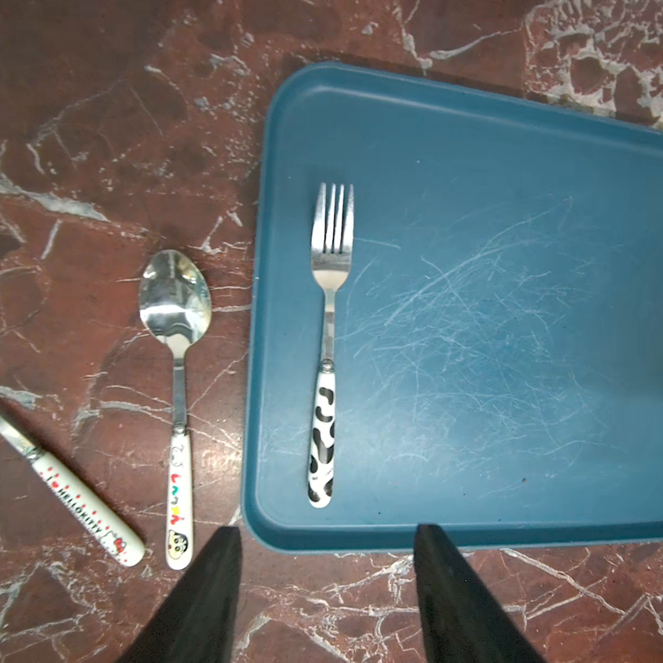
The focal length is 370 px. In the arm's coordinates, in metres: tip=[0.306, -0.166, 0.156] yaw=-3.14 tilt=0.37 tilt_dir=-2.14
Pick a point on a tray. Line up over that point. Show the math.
Tray: pixel (543, 143)
Where the gripper would land: (279, 381)
Offset right in the image: about 0.165 m
Offset up in the image: about 0.135 m
Image right, in the arm's axes = (cos(yaw), sin(yaw)) = (cos(-3.14), sin(-3.14)) = (-1.000, -0.002)
Image up, in the arm's axes = (-sin(yaw), cos(yaw)) = (0.002, -1.000)
Move = offset right * image right + offset up * image up = 0.165 * (-1.000, -0.002) + 0.135 * (0.002, -1.000) = (-0.165, -0.135) m
Target = tip + move = (0.306, -0.166) + (-0.165, -0.135) = (0.141, -0.301) m
Length of the move = sqrt((-0.165)^2 + (-0.135)^2) = 0.213 m
Lined up before moving (within 0.02 m)? 0.213 >= 0.02, so no
